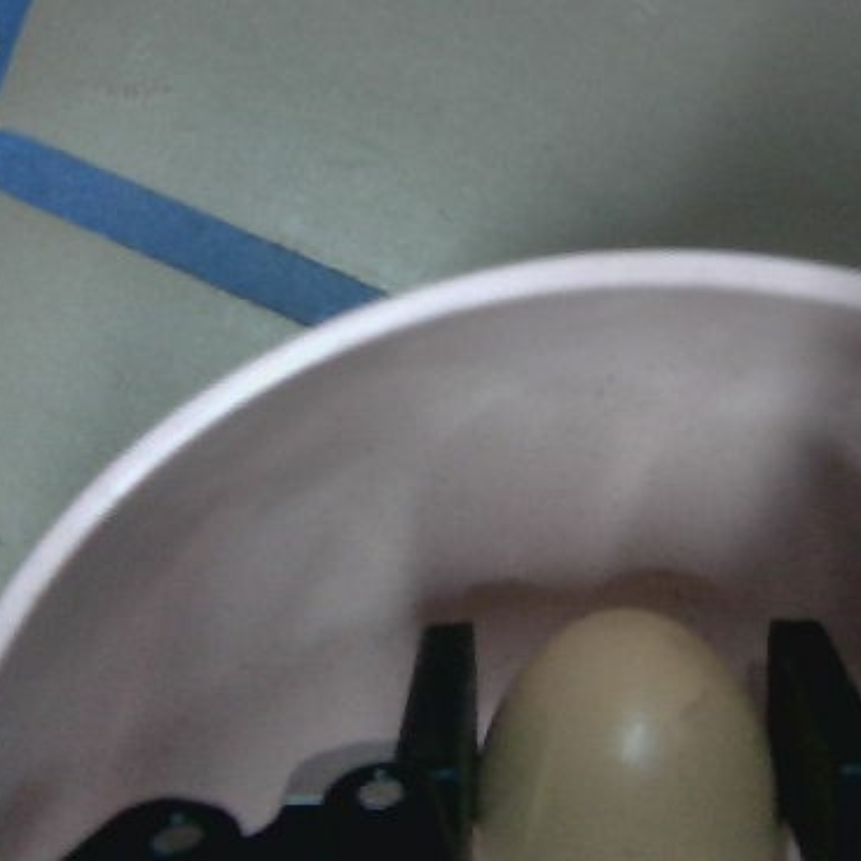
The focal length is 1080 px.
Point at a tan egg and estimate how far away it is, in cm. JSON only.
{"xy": [625, 745], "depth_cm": 13.0}
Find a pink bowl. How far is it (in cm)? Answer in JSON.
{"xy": [602, 417], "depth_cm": 14.2}
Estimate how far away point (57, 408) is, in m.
0.176
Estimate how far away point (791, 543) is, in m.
0.155
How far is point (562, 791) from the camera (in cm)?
13.1
